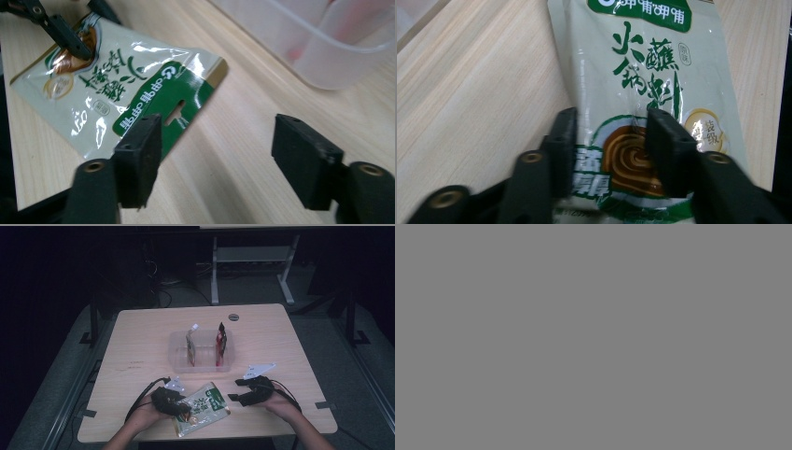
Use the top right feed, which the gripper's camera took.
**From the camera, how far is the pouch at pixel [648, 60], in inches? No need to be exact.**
4 in

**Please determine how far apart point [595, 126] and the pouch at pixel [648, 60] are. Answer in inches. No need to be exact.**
2 in

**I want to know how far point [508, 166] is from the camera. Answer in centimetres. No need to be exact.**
10 cm

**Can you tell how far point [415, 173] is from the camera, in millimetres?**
98 mm

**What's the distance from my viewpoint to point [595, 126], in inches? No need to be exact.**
3 in

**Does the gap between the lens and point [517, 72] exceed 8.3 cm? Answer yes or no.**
yes

